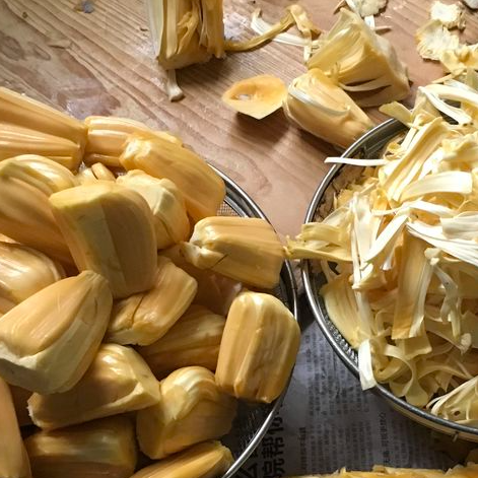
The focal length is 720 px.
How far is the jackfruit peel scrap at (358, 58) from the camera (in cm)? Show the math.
Edges: (324, 35), (406, 97)
Physical size ~ 10.5 cm
Size in the image = sqrt((406 - 324)**2 + (97 - 35)**2) = 103 px
Depth = focal length * physical size / size in the image = 720 * 10.5 / 103 = 73.4 cm
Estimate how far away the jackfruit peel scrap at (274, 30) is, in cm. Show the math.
Edges: (227, 39), (320, 35)
Physical size ~ 10.1 cm
Size in the image = sqrt((320 - 227)**2 + (39 - 35)**2) = 93 px
Depth = focal length * physical size / size in the image = 720 * 10.1 / 93 = 78.2 cm
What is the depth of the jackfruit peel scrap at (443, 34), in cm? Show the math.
Edges: (439, 0), (439, 61)
Physical size ~ 6.5 cm
Size in the image = 61 - 0 = 61 px
Depth = focal length * physical size / size in the image = 720 * 6.5 / 61 = 76.7 cm
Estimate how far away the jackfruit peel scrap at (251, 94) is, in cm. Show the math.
Edges: (222, 97), (285, 97)
Physical size ~ 6.7 cm
Size in the image = 285 - 222 = 63 px
Depth = focal length * physical size / size in the image = 720 * 6.7 / 63 = 76.6 cm
